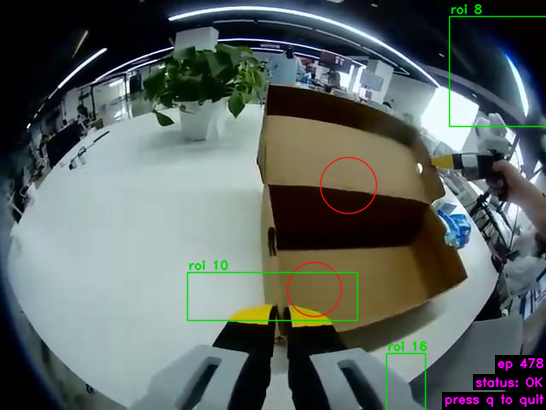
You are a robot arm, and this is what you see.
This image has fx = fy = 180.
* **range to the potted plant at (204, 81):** 285 millimeters
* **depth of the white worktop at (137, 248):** 206 millimeters
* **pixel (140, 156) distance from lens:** 371 millimeters
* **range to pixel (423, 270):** 228 millimeters
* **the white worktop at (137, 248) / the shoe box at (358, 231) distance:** 339 millimeters
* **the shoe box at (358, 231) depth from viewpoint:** 253 millimeters
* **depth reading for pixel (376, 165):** 247 millimeters
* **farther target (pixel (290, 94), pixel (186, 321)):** pixel (290, 94)
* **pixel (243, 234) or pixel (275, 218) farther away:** pixel (243, 234)
